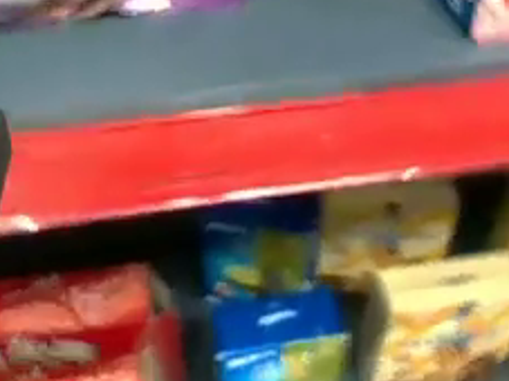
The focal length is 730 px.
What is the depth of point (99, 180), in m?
0.315
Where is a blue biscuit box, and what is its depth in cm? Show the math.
Location: (281, 337)
Edge pixels: (218, 371), (347, 357)
Size in the image = √((347 − 218)² + (371 − 357)²) = 130 px
Actual size ≈ 10.4 cm
Depth = focal length × actual size ÷ size in the image = 730 × 10.4 ÷ 130 = 58.4 cm
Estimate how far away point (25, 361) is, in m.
0.561
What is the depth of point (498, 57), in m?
0.330
